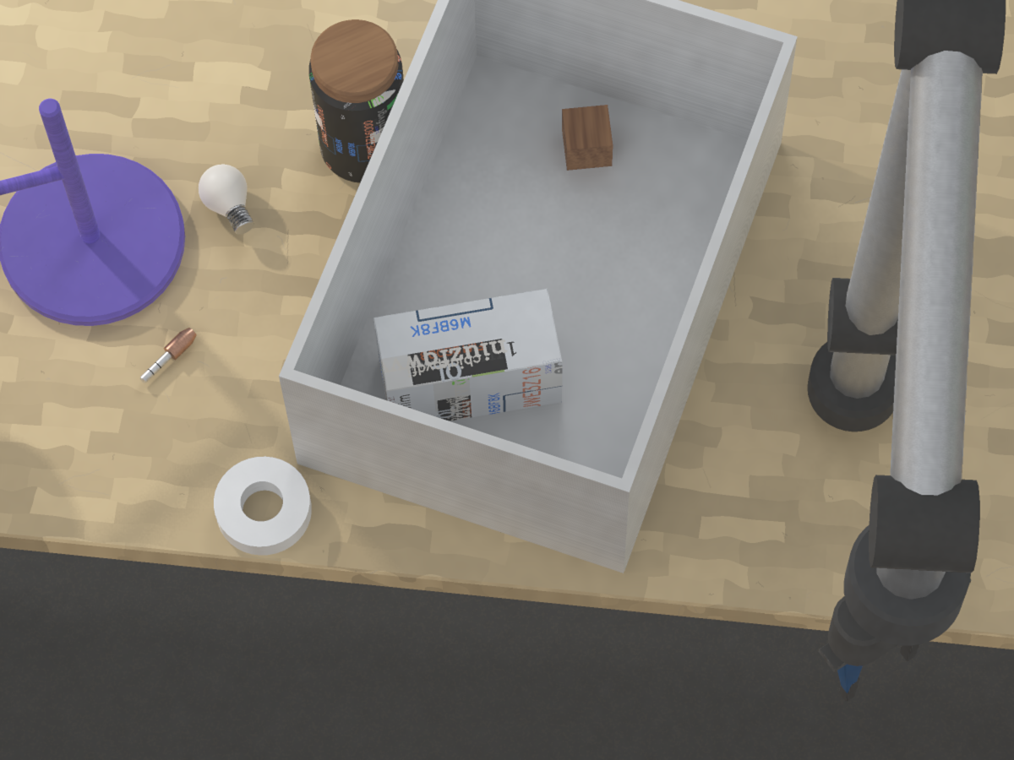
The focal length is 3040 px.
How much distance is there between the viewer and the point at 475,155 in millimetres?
2386

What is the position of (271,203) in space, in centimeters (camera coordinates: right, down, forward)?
(-18.4, -13.8, 237.5)

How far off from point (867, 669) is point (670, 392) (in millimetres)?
1060

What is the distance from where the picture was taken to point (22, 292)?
7.655 feet

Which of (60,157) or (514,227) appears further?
(514,227)

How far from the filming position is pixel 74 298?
2.33m

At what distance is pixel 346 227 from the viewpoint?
217.8 centimetres

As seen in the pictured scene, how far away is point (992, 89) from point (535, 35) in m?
0.37

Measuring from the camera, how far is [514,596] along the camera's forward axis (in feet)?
7.45

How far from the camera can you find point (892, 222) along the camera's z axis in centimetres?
196.7

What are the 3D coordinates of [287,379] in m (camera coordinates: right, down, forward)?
(-0.154, 0.000, 2.133)

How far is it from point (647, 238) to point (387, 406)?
32.8cm

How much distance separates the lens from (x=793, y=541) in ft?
7.42

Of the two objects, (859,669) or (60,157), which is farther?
(60,157)

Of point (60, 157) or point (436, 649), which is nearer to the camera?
point (60, 157)

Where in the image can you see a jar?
[352, 92]

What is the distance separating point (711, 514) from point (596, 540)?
10.8 centimetres

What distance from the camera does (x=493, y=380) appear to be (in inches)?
88.18
